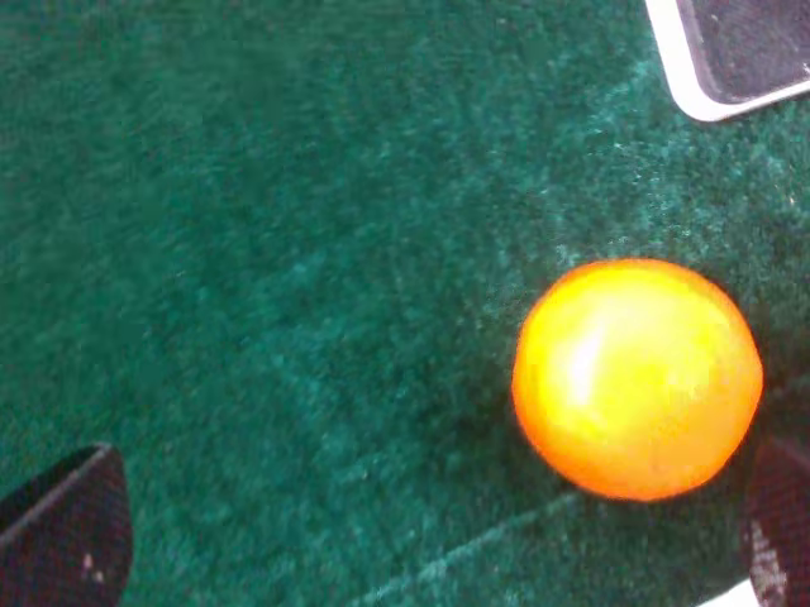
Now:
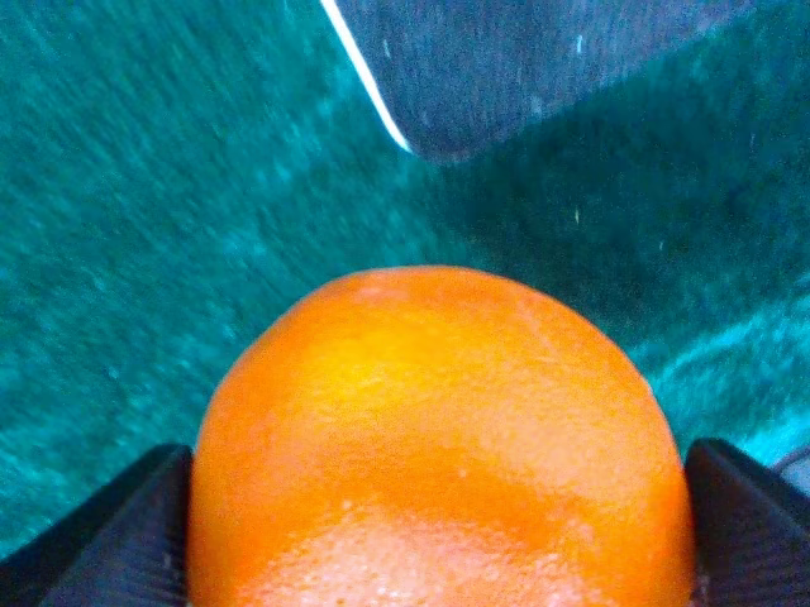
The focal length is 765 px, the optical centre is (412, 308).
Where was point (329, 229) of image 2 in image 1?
[607, 181]
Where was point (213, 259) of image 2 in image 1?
[513, 193]
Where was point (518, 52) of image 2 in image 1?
[798, 31]
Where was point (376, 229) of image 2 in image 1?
[643, 187]
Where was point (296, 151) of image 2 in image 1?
[598, 114]
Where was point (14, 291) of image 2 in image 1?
[352, 197]
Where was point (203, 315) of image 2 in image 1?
[491, 242]
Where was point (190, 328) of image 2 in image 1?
[478, 252]
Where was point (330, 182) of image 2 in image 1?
[617, 142]
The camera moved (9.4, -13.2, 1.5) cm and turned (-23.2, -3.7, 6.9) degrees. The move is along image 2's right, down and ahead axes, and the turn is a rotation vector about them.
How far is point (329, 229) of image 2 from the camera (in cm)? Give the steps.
In image 1: (607, 181)
Lens distortion: small
Corrected for the turn = (607, 181) rotated by (23.2, 3.7, -6.9) degrees = (660, -221)
Parallax in y = -221 − 229 = -450 px
Pixels from centre = -221 − 308 = -529 px
Depth = (focal length × move down − pixels from centre × move ahead) / parallax = (765 × (-13.2) − (-529) × 1.5) / (-450) = (-10098 − (-793.5)) / (-450) = -9304.5 / (-450) = 20.7 cm
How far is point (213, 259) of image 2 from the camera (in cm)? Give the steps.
In image 1: (513, 193)
Lens distortion: small
Corrected for the turn = (513, 193) rotated by (23.2, 3.7, -6.9) degrees = (547, -186)
Parallax in y = -186 − 259 = -445 px
Pixels from centre = -186 − 308 = -494 px
Depth = (focal length × move down − pixels from centre × move ahead) / parallax = (765 × (-13.2) − (-494) × 1.5) / (-445) = (-10098 − (-741)) / (-445) = -9357 / (-445) = 21.0 cm
